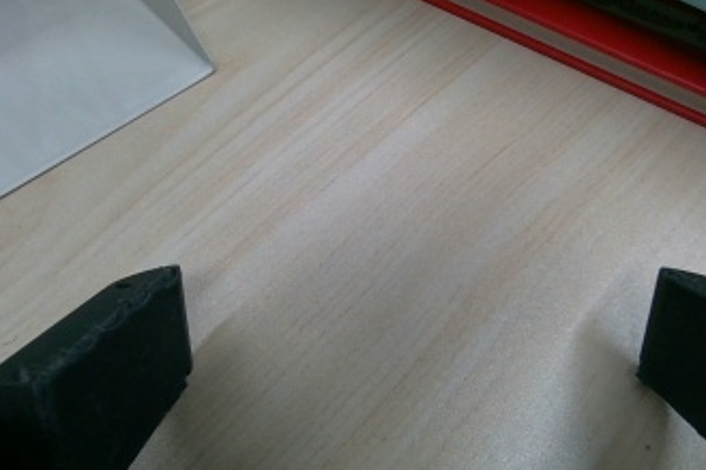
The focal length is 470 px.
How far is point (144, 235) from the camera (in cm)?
11.0
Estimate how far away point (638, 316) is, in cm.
10.1
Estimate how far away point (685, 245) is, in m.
0.109
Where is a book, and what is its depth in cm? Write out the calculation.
Pixel: (621, 52)
Edge pixels: (620, 86), (644, 29)
Size in pixels = sqrt((644 - 620)^2 + (86 - 29)^2) = 62 px
Real size ≈ 1.7 cm
Distance = focal length * real size / size in pixels = 470 * 1.7 / 62 = 12.9 cm
